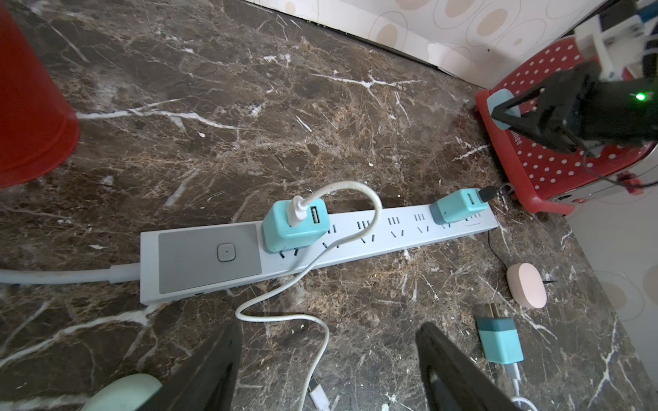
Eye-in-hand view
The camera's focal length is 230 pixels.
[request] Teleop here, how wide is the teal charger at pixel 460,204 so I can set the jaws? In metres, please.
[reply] Roughly 0.030 m
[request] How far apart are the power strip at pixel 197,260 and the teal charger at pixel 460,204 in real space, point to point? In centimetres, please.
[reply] Roughly 25.8 cm
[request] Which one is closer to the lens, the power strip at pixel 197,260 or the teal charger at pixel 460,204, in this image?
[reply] The power strip
